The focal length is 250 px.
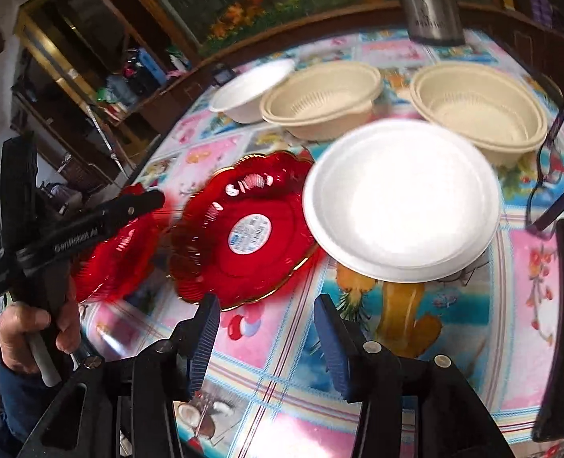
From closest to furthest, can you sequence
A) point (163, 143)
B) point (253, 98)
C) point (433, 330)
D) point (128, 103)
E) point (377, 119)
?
point (433, 330)
point (377, 119)
point (253, 98)
point (163, 143)
point (128, 103)

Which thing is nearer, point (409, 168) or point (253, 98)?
point (409, 168)

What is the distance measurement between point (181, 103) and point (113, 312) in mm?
1540

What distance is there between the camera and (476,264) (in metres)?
0.13

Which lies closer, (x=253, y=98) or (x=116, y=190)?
(x=253, y=98)

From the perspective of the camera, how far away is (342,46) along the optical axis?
427 mm

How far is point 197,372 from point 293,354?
0.316ft

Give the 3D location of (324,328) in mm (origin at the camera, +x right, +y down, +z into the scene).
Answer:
(18, 42, 98)

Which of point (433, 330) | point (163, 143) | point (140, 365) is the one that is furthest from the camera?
point (163, 143)

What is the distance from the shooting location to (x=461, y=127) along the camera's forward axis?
0.19 m

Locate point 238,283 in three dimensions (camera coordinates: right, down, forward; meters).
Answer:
(-0.036, 0.045, 0.199)

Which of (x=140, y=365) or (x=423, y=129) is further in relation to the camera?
(x=423, y=129)

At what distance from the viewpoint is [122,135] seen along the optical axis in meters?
1.88

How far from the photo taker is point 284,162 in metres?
0.23

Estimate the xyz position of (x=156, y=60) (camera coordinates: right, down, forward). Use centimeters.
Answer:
(-83.0, -116.5, 122.6)

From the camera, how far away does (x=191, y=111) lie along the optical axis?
56.2 centimetres

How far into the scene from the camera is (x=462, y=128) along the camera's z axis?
0.618 ft

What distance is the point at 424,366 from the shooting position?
2.58 inches

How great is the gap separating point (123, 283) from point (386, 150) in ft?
1.07

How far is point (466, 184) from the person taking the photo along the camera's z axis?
12.9cm

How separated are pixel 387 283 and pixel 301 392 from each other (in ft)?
0.30

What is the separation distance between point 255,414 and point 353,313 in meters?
0.10

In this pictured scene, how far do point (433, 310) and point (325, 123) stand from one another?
0.18 m
